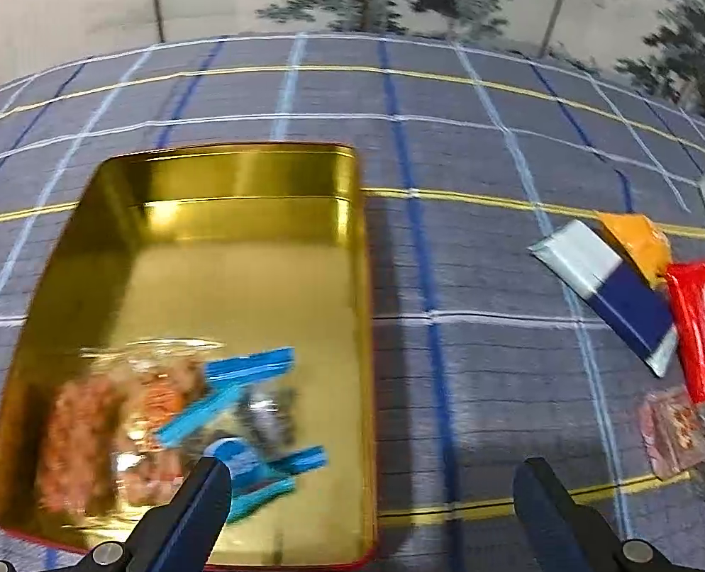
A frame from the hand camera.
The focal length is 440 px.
Question: distance from camera to the spot at (307, 406)?
(a) 36.5cm
(b) 21.4cm
(c) 62.2cm
(d) 106.2cm
Answer: b

Question: How far does the spot at (315, 176) lie from the point of view of this shot?
(a) 13.0cm
(b) 28.3cm
(c) 61.7cm
Answer: b

Question: whether the spot at (210, 66) is farther from the viewer than the spot at (494, 556)
(a) Yes
(b) No
Answer: a

Question: Please tell me the depth of the spot at (40, 452) as seen from the camera.
(a) 2.7cm
(b) 9.2cm
(c) 5.0cm
(d) 16.9cm
Answer: d

Question: What margin of depth does the spot at (703, 173) have over the spot at (512, 307)?
(a) 65.6cm
(b) 33.0cm
(c) 16.6cm
Answer: c

